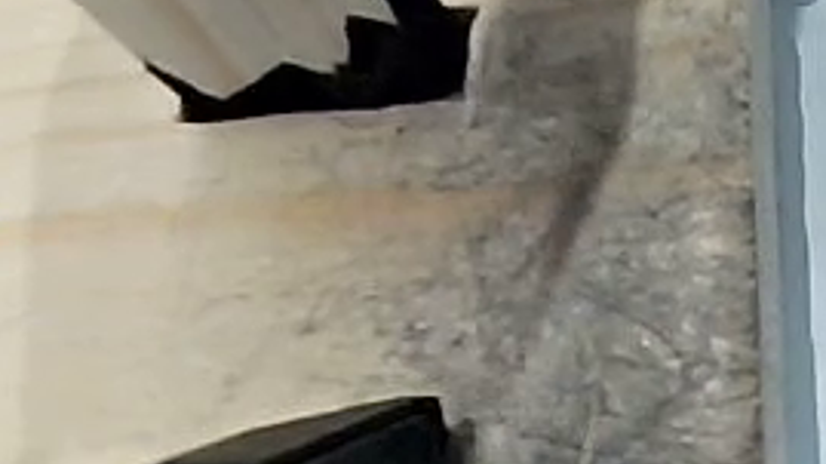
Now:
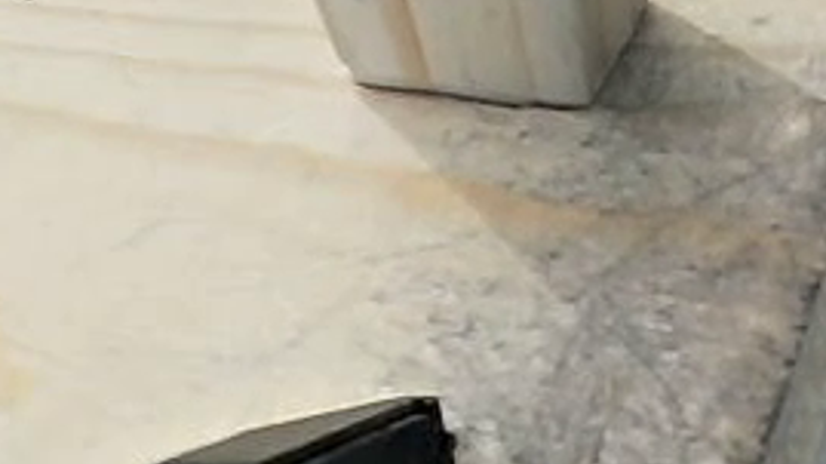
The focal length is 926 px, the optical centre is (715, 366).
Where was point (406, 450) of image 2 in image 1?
on the gripper
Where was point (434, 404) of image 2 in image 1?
on the gripper
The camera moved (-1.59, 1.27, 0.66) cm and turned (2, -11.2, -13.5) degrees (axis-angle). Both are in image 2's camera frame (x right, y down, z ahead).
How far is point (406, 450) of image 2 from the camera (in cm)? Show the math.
In image 1: it moves with the camera, so can't triangulate
Estimated depth ≈ 8.8 cm
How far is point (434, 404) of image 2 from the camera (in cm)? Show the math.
In image 1: it moves with the camera, so can't triangulate
Estimated depth ≈ 9.4 cm
